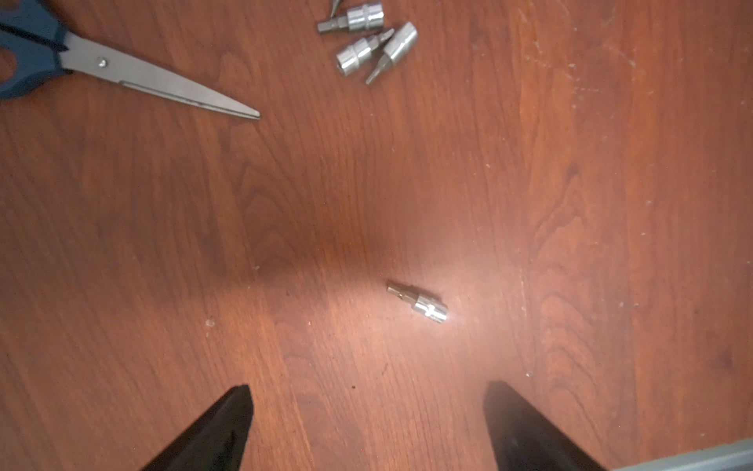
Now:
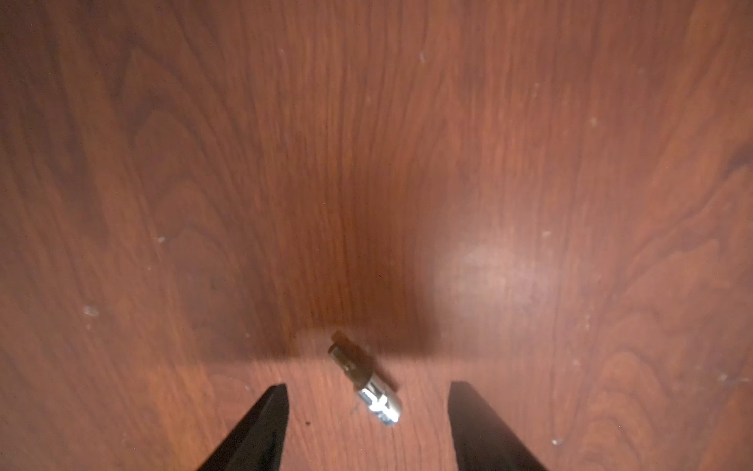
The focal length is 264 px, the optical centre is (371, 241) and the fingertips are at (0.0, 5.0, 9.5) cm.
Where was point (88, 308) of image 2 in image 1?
[208, 321]
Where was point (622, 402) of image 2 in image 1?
[563, 334]
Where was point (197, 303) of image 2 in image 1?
[278, 307]
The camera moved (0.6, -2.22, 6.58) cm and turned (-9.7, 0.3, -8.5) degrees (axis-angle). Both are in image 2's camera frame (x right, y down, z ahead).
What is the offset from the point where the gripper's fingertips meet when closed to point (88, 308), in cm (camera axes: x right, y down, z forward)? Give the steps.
Same point in image 1: (208, 321)
Lens distortion: small
Without the rotation = (208, 321) rotated by (9.7, -0.3, 8.5) degrees = (204, 250)
Parallax in x = 204 − 88 = 116 px
Pixels from centre = 204 − 371 = -167 px
Depth = (focal length × move right − pixels from centre × move ahead) ÷ parallax = (264 × 0.6 − (-167) × 6.58) ÷ 116 = (158.4 − (-1098.86)) ÷ 116 = 1257.26 ÷ 116 = 10.8 cm
Right of the camera ≈ -11.6 cm
Down from the camera ≈ 2.6 cm
From the fingertips = (right, down, depth) − fingertips = (-11.6, 2.6, 10.8) − (0.0, 5.0, 9.5) = (-11.6, -2.4, 1.3) cm
Between the fingers? no
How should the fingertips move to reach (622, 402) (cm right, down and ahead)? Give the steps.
Same point in image 1: (563, 334)
Lens distortion: small
Without the rotation = (563, 334) rotated by (9.7, -0.3, 8.5) degrees = (539, 311)
Parallax in y = 311 − 402 = -91 px
Pixels from centre = 311 − 241 = 70 px
Depth = (focal length × move down − pixels from centre × move ahead) ÷ parallax = (264 × (-2.22) − 70 × 6.58) ÷ (-91) = (-586.08 − 460.6) ÷ (-91) = -1046.68 ÷ (-91) = 11.5 cm
Right of the camera ≈ 11.0 cm
Down from the camera ≈ 6.5 cm
From the fingertips = (right, down, depth) − fingertips = (11.0, 6.5, 11.5) − (0.0, 5.0, 9.5) = (11.0, 1.5, 2.0) cm
Between the fingers? no
